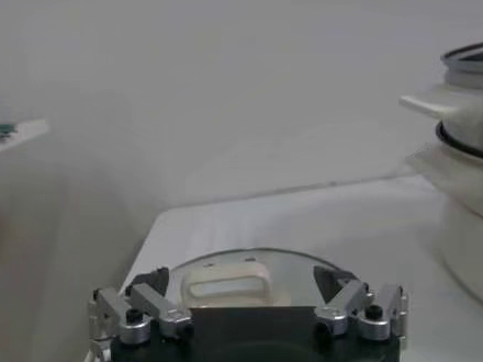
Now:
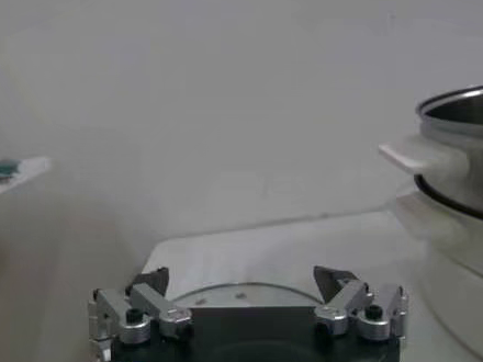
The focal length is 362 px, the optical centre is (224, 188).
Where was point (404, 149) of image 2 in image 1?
[429, 97]
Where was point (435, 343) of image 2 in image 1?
[454, 304]
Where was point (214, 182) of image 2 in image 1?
[219, 150]
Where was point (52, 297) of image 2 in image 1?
[52, 269]
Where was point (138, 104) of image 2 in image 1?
[140, 67]
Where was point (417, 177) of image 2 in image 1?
[439, 131]
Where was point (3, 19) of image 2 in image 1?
out of view
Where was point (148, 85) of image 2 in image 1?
[150, 45]
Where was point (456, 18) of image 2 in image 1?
out of view
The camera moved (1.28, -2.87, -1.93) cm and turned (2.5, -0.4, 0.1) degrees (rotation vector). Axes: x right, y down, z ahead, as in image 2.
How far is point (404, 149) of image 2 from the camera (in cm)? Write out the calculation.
Same point in image 1: (429, 97)
Lens distortion: small
With the camera's turn undone = (429, 97) rotated by (-2.5, 0.4, -0.1) degrees = (430, 113)
Disparity in y = 113 - 149 = -36 px
Pixels from centre = 113 - 188 = -75 px
Depth = (focal length * move down - pixels from centre * move ahead) / disparity = (362 * (-2.87) - (-75) * (-1.93)) / (-36) = (-1038.94 - 144.75) / (-36) = -1183.69 / (-36) = 32.9 cm
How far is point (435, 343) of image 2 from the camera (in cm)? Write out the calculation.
Same point in image 1: (454, 304)
Lens distortion: small
With the camera's turn undone = (454, 304) rotated by (-2.5, 0.4, -0.1) degrees = (461, 322)
Disparity in x = 461 - 435 = 26 px
Pixels from centre = 461 - 224 = 237 px
Depth = (focal length * move right - pixels from centre * move ahead) / disparity = (362 * 1.28 - 237 * (-1.93)) / 26 = (463.36 - (-457.41)) / 26 = 920.77 / 26 = 35.4 cm
